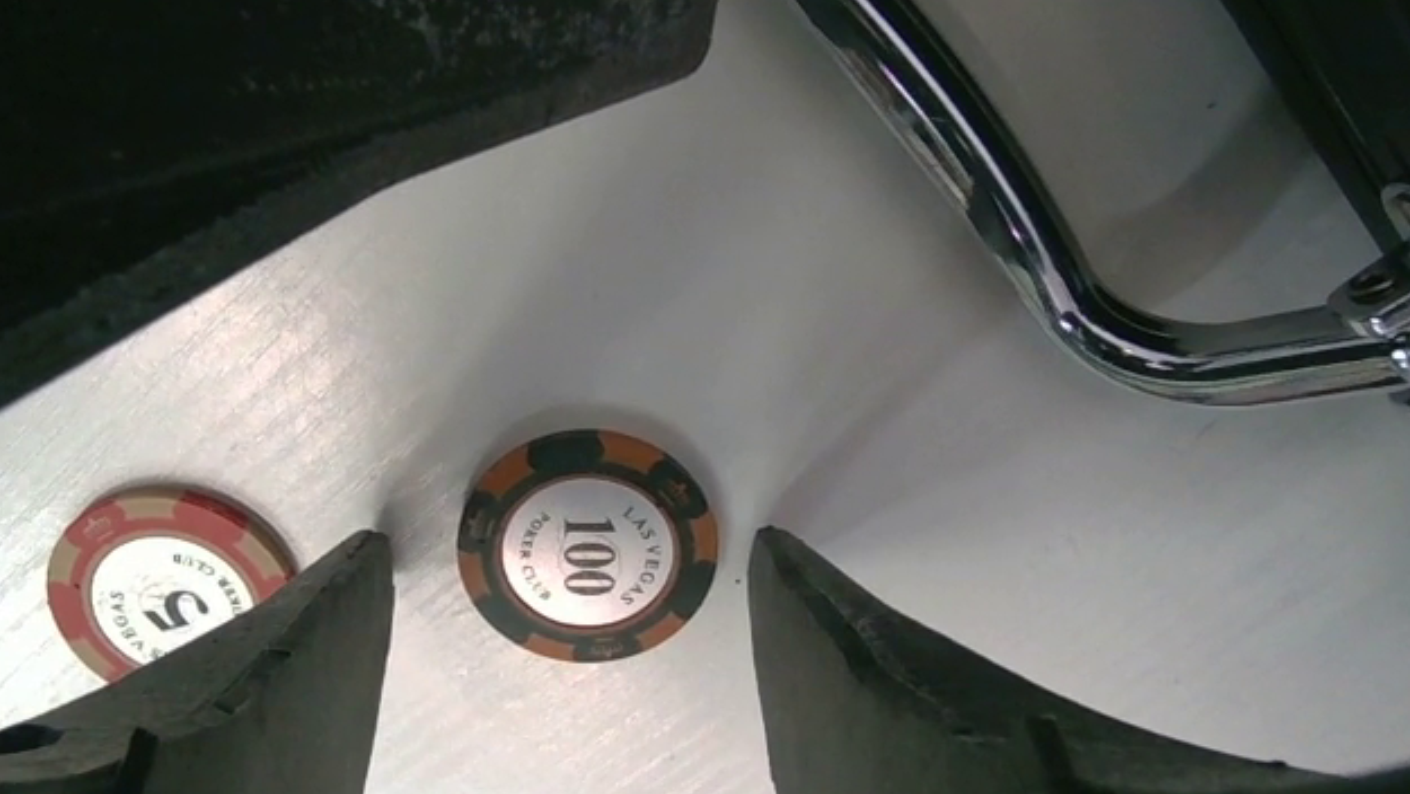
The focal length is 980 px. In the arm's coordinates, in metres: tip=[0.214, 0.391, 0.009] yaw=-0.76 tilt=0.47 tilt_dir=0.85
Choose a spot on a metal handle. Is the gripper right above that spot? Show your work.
Metal handle: pixel (1280, 357)
Where the gripper would land: (570, 545)
Offset right in the image ≈ 0.085 m
Offset up in the image ≈ 0.038 m
Image right, in the arm's axes = (cos(yaw), sin(yaw)) = (cos(-0.76), sin(-0.76)) = (0.725, -0.689)
Image up, in the arm's axes = (-sin(yaw), cos(yaw)) = (0.689, 0.725)
Move = offset right × image right + offset up × image up = 0.085 × (0.725, -0.689) + 0.038 × (0.689, 0.725) = (0.088, -0.031) m
New position = tip + move = (0.214, 0.391) + (0.088, -0.031) = (0.302, 0.360) m
Distance to move = √(0.088² + (-0.031)²) = 0.093 m
Lined up (within 0.02 m)? 0.093 ≥ 0.02, so no
